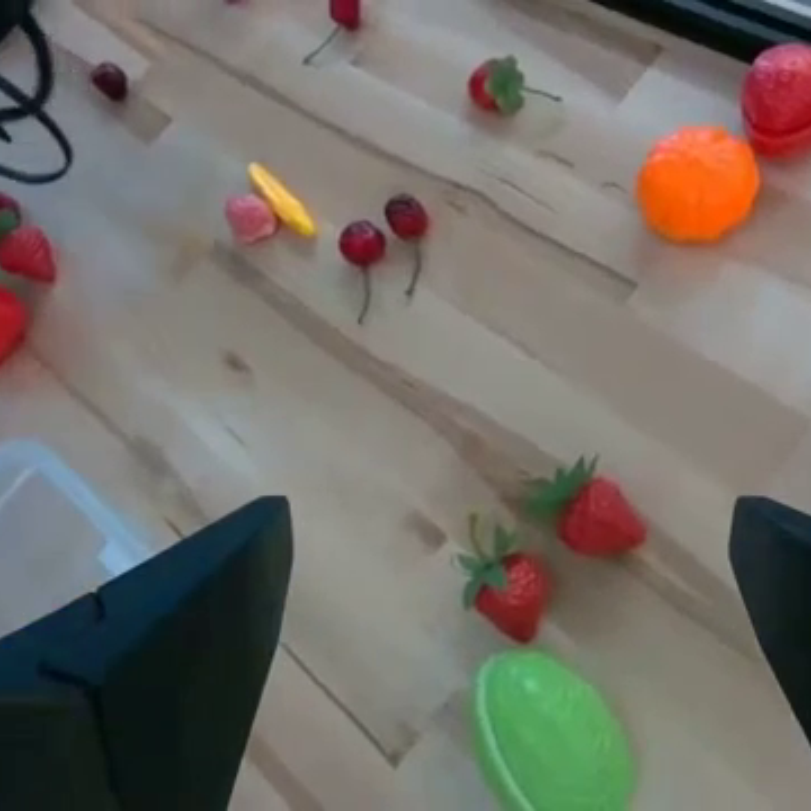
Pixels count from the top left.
please estimate depth for the orange
Give it in centimeters. Tell me briefly.
Answer: The orange has a depth from the camera of 31.2 cm.
Is the orange's width under 2 cm?
Answer: No
